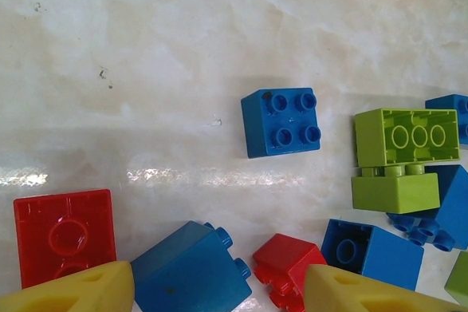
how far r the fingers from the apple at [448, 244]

I don't see an apple.

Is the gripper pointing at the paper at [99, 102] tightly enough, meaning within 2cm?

I can't see the paper here.

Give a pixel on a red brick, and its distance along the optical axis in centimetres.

[289, 278], 13.5cm

